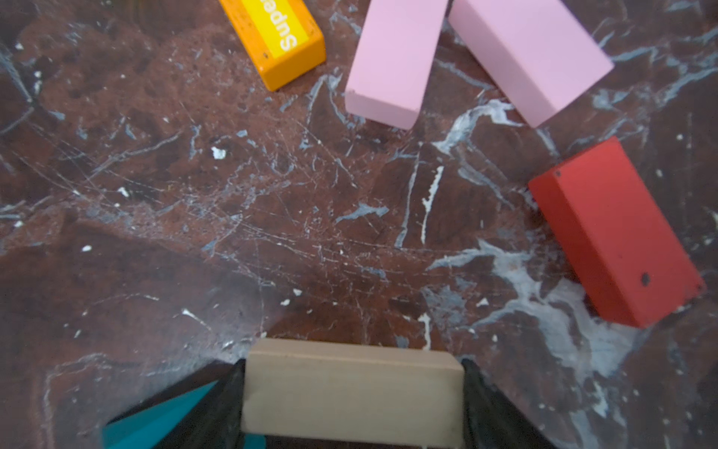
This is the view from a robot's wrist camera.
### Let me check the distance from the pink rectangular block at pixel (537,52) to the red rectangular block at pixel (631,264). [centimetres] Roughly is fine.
approx. 8 centimeters

